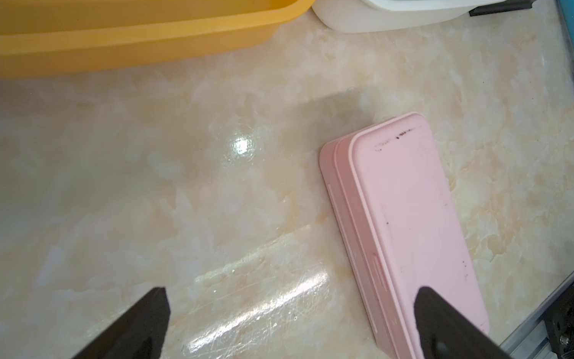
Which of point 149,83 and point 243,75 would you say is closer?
point 149,83

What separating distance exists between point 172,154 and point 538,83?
52.3 centimetres

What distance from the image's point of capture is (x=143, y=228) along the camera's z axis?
19.1 centimetres

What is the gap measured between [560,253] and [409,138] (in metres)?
0.39

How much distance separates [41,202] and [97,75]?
0.282ft

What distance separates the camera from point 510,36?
352 mm

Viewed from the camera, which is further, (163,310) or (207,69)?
(207,69)

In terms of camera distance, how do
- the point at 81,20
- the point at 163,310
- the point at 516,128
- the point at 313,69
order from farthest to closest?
the point at 516,128
the point at 313,69
the point at 81,20
the point at 163,310

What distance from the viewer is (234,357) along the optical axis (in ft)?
0.70

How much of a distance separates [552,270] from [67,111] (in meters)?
0.59

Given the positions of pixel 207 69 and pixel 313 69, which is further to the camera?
pixel 313 69

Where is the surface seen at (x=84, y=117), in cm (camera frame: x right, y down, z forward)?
(-13.9, -4.1, 17.7)

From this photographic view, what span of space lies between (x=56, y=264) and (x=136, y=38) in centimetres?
14.5

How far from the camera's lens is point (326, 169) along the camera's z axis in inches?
8.86

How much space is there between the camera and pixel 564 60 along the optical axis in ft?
1.33

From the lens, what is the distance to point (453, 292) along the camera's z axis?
216 millimetres

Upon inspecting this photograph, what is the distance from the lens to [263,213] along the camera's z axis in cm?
22.2

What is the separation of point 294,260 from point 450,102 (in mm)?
260

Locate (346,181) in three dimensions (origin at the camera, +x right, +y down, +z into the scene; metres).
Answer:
(0.046, 0.001, 0.200)

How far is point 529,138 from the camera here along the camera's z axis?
0.36m

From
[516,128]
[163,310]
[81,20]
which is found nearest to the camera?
[163,310]

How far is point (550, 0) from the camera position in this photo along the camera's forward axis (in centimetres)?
39.4

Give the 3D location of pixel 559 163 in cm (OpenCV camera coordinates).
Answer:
(42.9, -2.4, 39.0)
